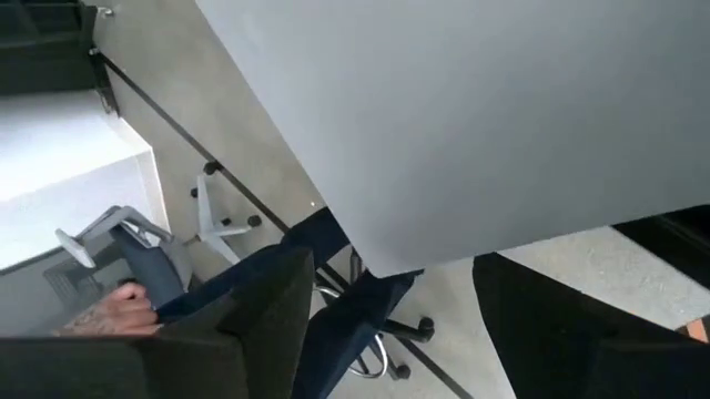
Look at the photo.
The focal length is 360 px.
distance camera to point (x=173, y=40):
1.64 meters
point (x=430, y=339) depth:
1.33 meters
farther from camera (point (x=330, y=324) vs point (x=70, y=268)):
point (x=70, y=268)
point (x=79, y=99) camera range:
2.39 meters
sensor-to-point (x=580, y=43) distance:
0.07 meters
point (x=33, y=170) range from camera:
2.10 meters
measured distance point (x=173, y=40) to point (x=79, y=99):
1.27 meters
